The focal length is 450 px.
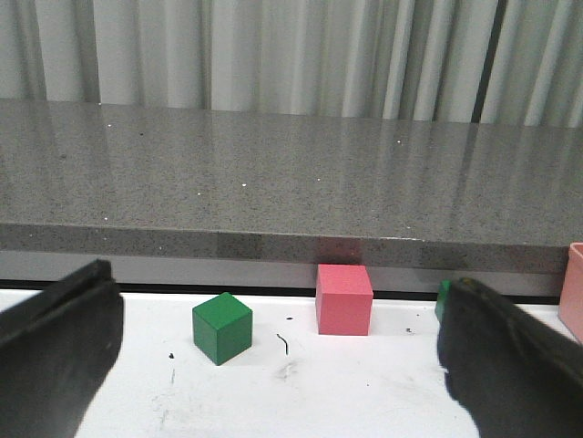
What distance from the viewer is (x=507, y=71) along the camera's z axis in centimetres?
108.0

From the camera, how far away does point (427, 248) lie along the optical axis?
1.862 feet

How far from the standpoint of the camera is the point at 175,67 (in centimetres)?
106.2

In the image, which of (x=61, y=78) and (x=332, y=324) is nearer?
(x=332, y=324)

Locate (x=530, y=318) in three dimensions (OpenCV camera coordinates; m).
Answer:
(0.041, 0.021, 0.078)

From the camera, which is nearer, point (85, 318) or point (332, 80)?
point (85, 318)

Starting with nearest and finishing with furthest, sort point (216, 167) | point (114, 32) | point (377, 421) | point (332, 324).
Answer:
point (377, 421)
point (332, 324)
point (216, 167)
point (114, 32)

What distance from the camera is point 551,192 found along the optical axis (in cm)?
72.8

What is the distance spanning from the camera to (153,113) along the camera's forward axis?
1.050 m

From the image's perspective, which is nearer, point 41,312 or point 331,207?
point 41,312

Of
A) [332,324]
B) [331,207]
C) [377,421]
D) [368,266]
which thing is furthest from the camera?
[331,207]

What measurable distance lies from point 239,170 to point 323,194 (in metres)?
0.162

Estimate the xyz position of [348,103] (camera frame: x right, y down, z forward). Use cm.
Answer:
(13.9, -23.5, 110.4)

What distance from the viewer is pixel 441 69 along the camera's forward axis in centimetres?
109.0

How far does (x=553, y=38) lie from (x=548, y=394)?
119.0 cm

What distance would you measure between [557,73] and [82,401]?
1264 millimetres

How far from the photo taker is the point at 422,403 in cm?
44.9

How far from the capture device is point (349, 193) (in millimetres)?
681

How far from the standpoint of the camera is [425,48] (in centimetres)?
106.1

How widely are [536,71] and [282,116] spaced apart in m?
0.620

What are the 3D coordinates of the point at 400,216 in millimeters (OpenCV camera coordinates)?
(150, 25, 619)

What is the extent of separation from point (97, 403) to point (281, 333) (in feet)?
0.671

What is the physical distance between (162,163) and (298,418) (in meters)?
0.480
